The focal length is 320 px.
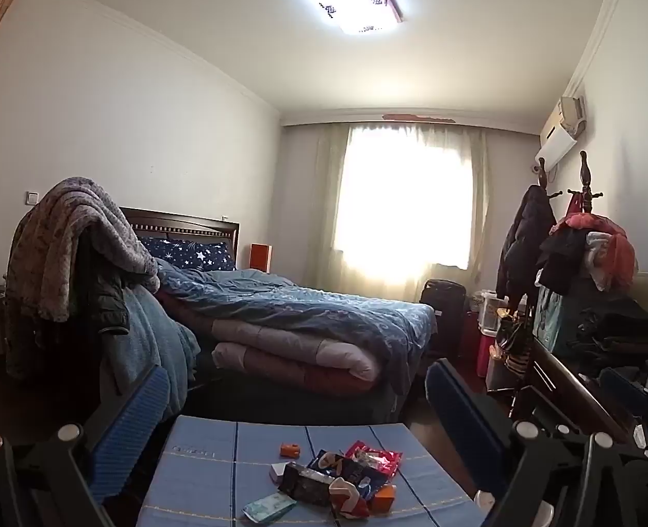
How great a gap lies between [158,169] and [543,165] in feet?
9.772

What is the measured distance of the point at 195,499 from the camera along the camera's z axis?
15.11 inches

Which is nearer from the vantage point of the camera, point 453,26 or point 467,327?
point 453,26

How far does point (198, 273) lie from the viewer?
210.9 centimetres

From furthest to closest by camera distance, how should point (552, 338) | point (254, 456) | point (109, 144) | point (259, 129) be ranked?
point (259, 129) > point (109, 144) > point (552, 338) > point (254, 456)

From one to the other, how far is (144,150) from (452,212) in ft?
9.815

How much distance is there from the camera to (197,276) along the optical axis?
81.73 inches

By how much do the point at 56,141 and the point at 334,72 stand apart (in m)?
2.430

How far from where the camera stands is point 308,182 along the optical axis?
12.408 ft

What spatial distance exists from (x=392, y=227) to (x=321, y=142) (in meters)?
1.382

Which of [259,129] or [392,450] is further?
[259,129]

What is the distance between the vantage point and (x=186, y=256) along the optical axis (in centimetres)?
225.8

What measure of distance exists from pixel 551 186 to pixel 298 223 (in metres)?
2.971

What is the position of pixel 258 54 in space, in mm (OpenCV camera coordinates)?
(-550, -1889, 2365)

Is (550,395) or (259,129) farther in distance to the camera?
(259,129)

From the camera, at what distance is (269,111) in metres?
3.587

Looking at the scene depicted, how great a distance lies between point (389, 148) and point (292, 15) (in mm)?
1952

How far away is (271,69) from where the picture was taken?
264.7 centimetres

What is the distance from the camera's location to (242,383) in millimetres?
968

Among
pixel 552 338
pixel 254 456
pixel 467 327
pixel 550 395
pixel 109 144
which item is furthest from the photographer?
pixel 467 327

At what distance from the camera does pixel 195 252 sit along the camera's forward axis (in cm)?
236.4

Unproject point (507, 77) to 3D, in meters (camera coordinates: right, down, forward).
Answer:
(1.576, -1.567, 2.001)

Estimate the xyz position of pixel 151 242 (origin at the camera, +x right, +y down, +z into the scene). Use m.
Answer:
(-1.275, -0.166, 2.109)
